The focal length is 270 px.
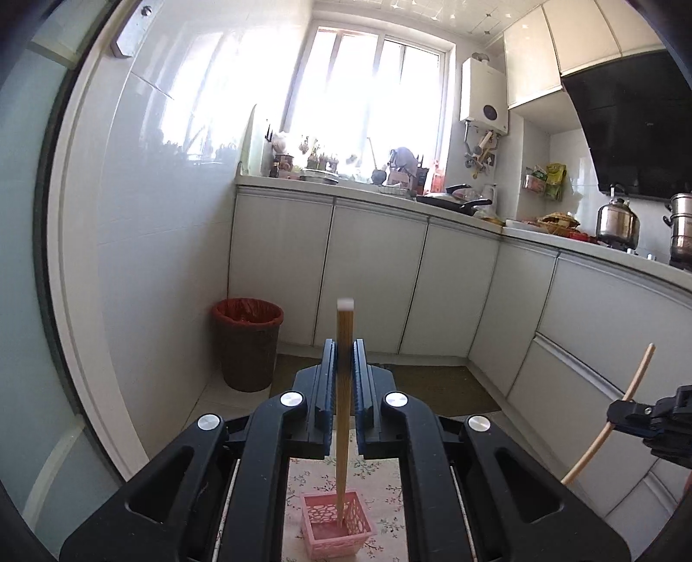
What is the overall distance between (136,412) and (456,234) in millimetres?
1280

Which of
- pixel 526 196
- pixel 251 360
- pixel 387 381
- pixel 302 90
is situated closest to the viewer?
pixel 387 381

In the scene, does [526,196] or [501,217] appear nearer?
[526,196]

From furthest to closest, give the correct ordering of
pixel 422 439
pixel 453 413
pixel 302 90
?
pixel 302 90 → pixel 453 413 → pixel 422 439

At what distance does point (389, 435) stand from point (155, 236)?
2.004ft

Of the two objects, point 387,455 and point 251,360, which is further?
point 251,360

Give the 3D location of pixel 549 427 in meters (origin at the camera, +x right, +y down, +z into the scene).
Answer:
(0.726, 0.519, 0.641)

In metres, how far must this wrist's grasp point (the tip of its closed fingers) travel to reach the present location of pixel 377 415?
0.06

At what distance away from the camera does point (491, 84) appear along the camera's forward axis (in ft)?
4.03

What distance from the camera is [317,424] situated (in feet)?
0.23

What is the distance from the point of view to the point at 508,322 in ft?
3.31

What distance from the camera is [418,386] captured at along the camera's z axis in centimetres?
112.2

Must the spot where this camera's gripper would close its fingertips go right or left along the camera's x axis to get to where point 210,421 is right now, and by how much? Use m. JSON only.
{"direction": "left", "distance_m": 0.038}

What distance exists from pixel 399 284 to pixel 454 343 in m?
0.45

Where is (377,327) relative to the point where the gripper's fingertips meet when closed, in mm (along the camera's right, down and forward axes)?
(140, 164, 1051)

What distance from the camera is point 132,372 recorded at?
405 mm

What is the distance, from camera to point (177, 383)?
0.63m

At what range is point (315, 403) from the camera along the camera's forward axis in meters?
0.07

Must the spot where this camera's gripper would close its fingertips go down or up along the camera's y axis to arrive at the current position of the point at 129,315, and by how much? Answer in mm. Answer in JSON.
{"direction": "down", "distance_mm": 31}

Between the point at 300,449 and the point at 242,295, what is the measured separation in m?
1.10

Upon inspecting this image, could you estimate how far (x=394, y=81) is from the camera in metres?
1.47

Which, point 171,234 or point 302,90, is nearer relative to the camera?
point 171,234

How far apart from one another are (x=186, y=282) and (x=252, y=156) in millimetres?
624

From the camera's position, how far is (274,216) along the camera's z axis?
1.01 metres

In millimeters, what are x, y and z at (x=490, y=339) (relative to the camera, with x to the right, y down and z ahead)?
(683, 269, 1120)

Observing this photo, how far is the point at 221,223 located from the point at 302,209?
32.0 centimetres

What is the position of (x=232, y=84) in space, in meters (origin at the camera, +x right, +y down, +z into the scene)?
(-0.366, -0.641, 0.624)
